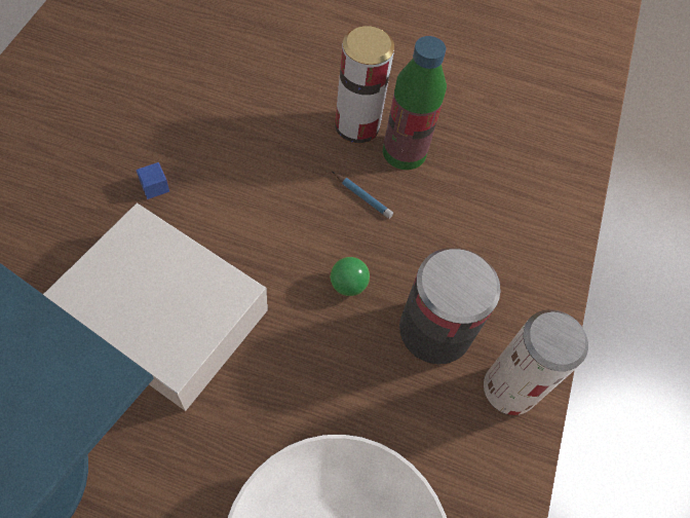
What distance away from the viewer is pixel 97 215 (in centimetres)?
71.3

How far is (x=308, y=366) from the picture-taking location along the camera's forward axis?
25.61 inches

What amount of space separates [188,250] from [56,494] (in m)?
0.241

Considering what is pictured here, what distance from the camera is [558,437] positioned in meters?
0.636

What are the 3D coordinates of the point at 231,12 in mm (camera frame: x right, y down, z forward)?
(-148, -321, 874)

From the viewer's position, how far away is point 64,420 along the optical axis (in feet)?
1.077

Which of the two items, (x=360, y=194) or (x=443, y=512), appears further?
(x=360, y=194)

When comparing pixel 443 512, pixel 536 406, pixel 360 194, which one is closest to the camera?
pixel 443 512

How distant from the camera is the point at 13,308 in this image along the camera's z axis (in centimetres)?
35.4

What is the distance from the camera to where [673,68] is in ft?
7.054

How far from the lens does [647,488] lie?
1.502 m

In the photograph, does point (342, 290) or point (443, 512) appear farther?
point (342, 290)

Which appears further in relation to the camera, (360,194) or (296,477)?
(360,194)

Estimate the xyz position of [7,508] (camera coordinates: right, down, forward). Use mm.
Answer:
(-155, 114, 308)

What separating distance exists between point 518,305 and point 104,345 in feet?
1.528

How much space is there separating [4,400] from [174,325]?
274 millimetres

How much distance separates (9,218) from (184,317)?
0.246 m

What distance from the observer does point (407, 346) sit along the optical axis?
0.661 metres

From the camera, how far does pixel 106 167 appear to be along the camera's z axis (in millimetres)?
744

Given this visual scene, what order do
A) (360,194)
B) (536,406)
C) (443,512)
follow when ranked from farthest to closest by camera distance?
(360,194) → (536,406) → (443,512)

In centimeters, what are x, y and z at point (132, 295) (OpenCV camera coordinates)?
(-19.5, 3.3, 61.5)

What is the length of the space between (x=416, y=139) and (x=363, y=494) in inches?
14.47

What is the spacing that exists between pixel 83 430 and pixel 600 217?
0.617m
